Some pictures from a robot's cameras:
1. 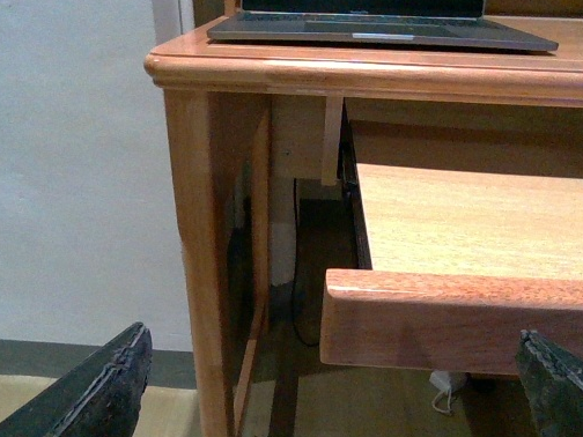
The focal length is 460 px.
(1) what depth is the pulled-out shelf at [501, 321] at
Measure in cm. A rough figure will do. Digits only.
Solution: 21
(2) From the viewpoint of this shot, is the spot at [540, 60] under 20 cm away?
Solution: No
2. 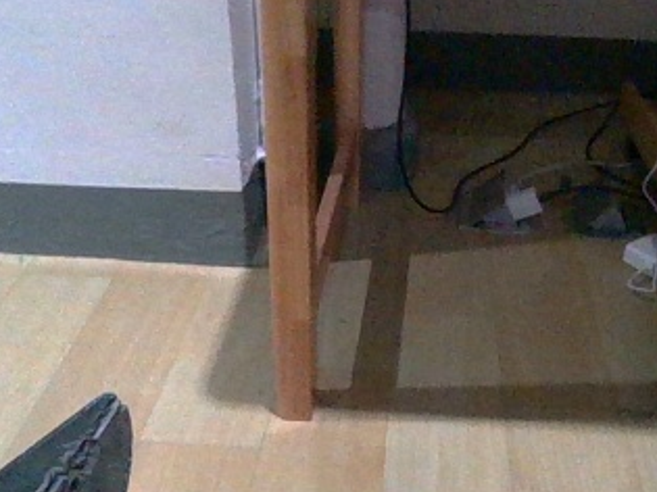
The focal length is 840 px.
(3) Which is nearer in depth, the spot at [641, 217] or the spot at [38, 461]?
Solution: spot at [38, 461]
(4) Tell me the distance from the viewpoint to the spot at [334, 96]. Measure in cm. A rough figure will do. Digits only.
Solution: 111
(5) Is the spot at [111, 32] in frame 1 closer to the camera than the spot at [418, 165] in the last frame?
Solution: Yes
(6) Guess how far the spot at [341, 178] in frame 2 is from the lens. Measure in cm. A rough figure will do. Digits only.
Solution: 105
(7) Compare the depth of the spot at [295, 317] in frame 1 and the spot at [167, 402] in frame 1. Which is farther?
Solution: spot at [295, 317] in frame 1
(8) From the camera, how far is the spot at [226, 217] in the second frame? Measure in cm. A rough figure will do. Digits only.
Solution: 110
